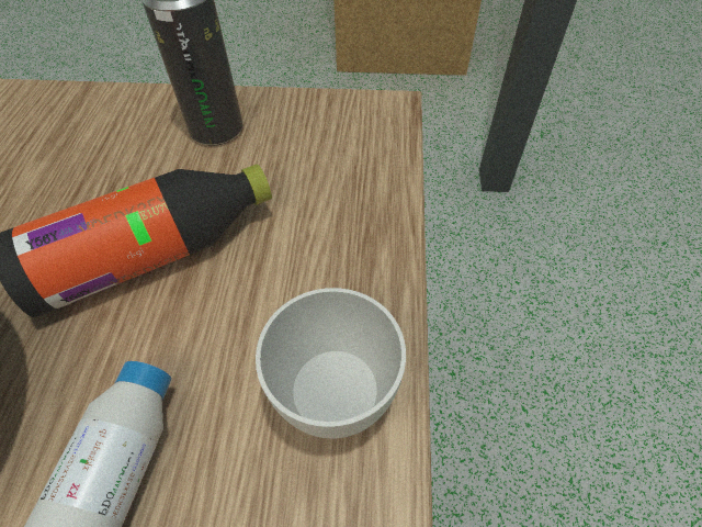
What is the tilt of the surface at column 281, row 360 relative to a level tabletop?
76°.
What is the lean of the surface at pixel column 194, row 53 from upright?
0°.
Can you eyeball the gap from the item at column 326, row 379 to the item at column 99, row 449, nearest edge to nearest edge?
2.5 in.
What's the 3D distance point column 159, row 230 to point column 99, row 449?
5.8 in.
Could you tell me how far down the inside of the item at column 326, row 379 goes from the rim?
2.3 in.
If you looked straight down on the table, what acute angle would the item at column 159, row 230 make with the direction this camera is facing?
62°.
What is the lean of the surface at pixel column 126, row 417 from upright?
61°.
